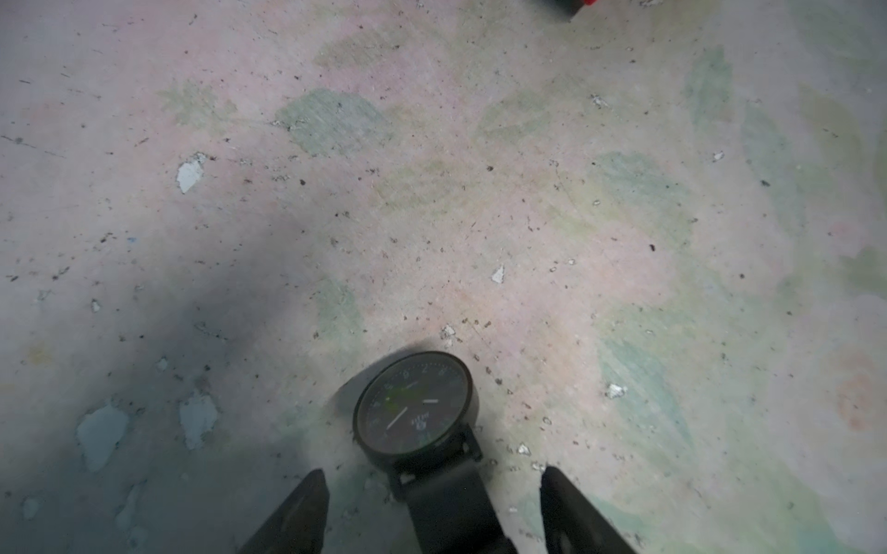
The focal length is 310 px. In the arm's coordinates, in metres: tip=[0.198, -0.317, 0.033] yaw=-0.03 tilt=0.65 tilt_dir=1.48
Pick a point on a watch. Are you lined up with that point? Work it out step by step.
Watch: at (414, 405)
Where the gripper would land if it went straight down: (434, 472)
Gap right in the image ≈ -0.007 m
Gap up in the image ≈ 0.020 m
Image right, in the arm's axes = (cos(yaw), sin(yaw)) = (cos(-0.03), sin(-0.03)) = (1.000, -0.030)
Image up, in the arm's axes = (-sin(yaw), cos(yaw)) = (0.030, 1.000)
Move = gap right × image right + gap up × image up = -0.007 × (1.000, -0.030) + 0.020 × (0.030, 1.000) = (-0.006, 0.020) m
Target = tip + move = (0.198, -0.317) + (-0.006, 0.020) = (0.192, -0.297) m
Distance to move = √((-0.006)² + 0.020²) = 0.021 m
Lined up (within 0.02 m)? 0.021 ≥ 0.02, so no
